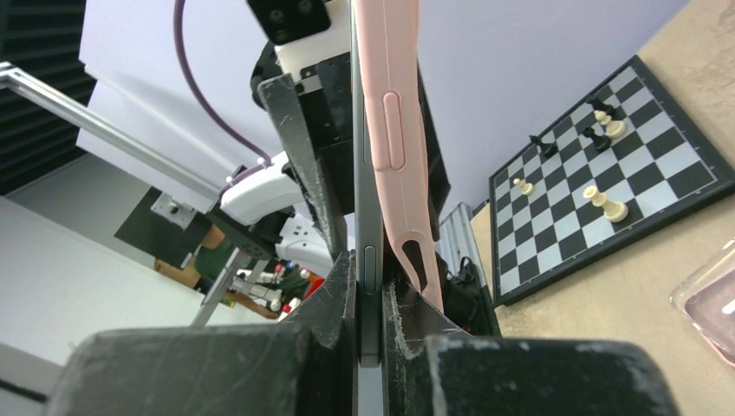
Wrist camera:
Please compare the spot at pixel [684, 308] and the spot at pixel [35, 222] and say which is nearer to the camera.
Answer:
the spot at pixel [684, 308]
Say the depth of the spot at pixel [557, 43].
Answer:
2.1 ft
which is nearer, the spot at pixel [21, 258] or the spot at pixel [95, 178]
Answer:
the spot at pixel [21, 258]
Roughly how much farther back than the spot at pixel [445, 324] is the spot at pixel [41, 345]?
Answer:
6.8 ft
